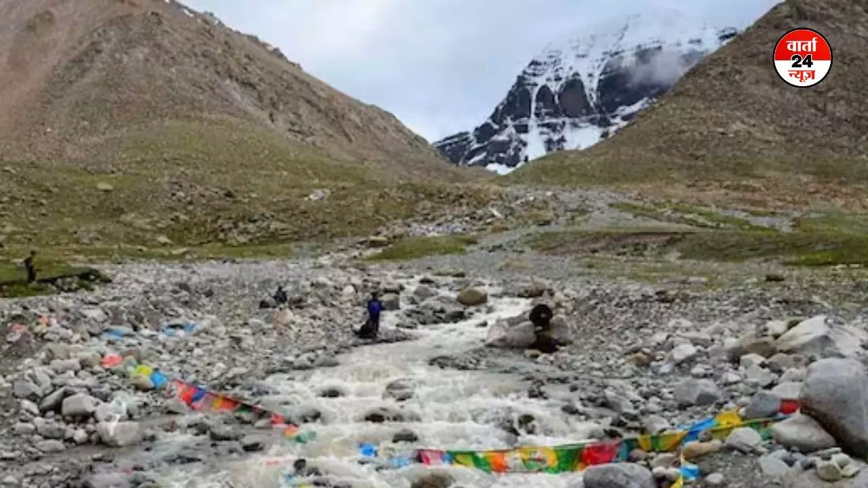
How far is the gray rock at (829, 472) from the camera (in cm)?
1243.0
